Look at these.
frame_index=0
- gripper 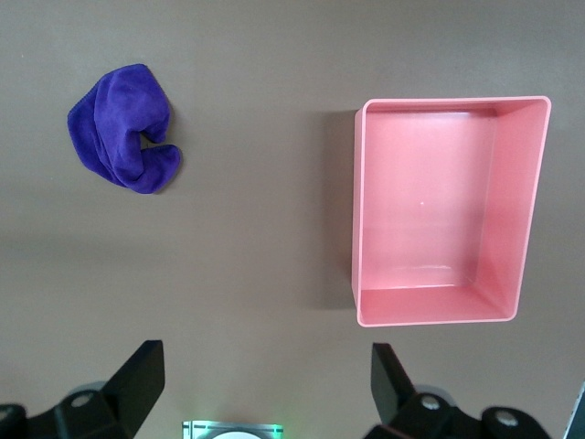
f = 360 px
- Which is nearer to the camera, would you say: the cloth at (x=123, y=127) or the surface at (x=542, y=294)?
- the cloth at (x=123, y=127)
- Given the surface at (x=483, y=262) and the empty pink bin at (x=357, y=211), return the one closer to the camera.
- the empty pink bin at (x=357, y=211)
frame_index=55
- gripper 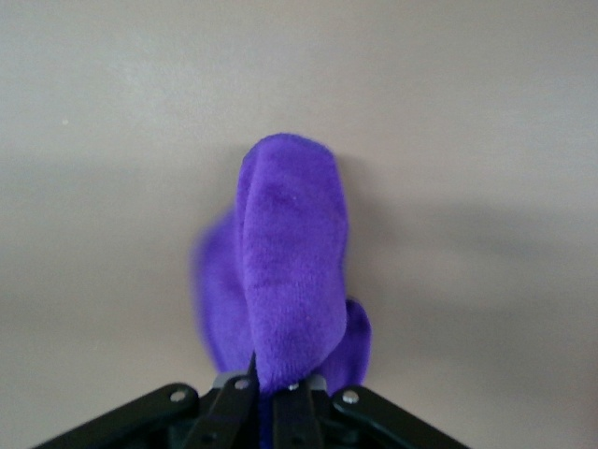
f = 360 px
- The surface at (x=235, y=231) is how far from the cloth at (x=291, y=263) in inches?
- 4.0 in
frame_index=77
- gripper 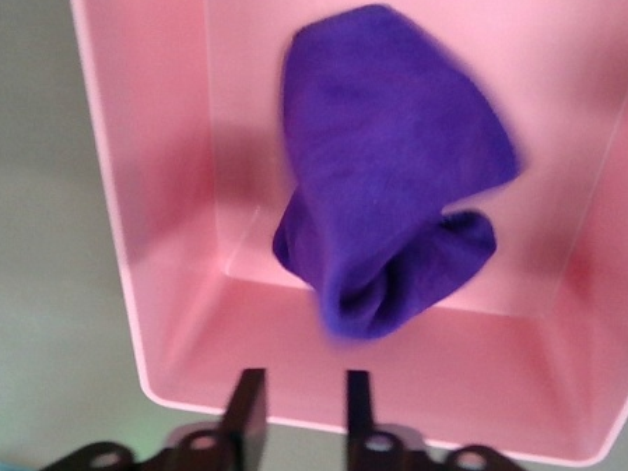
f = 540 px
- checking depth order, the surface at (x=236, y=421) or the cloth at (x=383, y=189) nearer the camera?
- the surface at (x=236, y=421)
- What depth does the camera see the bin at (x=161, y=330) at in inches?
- 11.7 in
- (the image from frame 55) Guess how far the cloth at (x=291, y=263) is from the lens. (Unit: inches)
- 5.7 in
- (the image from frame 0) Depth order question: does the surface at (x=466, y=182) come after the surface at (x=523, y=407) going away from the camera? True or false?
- false
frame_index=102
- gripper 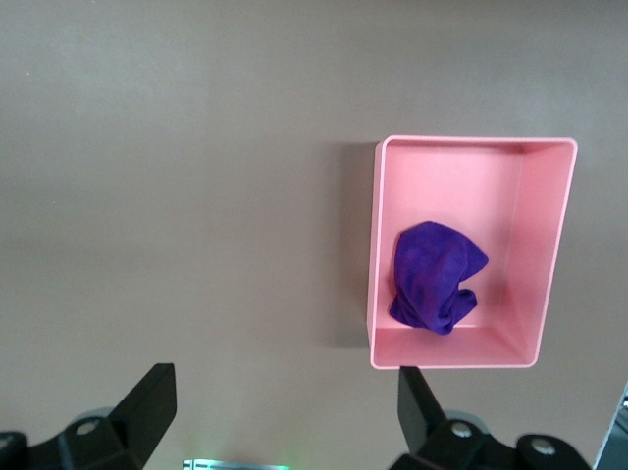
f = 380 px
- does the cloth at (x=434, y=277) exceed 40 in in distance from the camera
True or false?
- false
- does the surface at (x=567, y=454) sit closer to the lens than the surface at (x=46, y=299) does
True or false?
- true
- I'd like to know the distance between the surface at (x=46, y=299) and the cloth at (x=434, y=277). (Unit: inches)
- 23.9 in
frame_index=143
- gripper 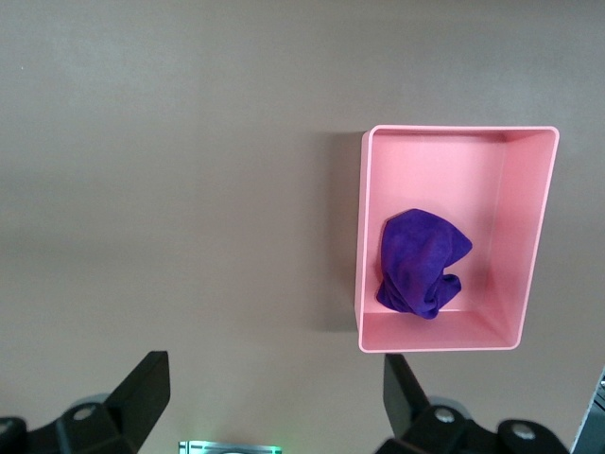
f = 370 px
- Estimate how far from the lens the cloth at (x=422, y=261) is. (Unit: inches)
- 21.3 in
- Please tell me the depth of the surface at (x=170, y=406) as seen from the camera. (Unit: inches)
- 26.6 in
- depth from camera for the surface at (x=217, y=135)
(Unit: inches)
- 21.3 in
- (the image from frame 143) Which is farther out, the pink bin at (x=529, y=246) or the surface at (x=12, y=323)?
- the surface at (x=12, y=323)
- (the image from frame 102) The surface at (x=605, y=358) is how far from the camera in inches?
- 26.0 in
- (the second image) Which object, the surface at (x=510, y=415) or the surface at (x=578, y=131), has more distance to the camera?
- the surface at (x=510, y=415)
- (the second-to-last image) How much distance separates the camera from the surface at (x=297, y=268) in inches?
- 23.7 in
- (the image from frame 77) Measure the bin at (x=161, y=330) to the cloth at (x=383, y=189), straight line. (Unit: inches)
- 5.6 in
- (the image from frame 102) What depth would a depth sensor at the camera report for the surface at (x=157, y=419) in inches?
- 5.2 in
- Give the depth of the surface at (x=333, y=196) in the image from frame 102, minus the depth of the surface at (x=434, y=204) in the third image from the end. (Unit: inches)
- 12.1 in
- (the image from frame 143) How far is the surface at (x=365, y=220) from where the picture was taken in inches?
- 19.5 in
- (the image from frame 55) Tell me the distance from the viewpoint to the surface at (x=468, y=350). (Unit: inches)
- 10.2 in
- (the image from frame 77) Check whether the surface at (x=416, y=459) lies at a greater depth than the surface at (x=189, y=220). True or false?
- false
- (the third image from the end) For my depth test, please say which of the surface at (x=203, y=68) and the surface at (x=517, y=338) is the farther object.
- the surface at (x=517, y=338)
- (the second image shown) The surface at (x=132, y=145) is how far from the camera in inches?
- 9.9 in
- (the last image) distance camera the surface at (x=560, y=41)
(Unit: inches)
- 20.5 in
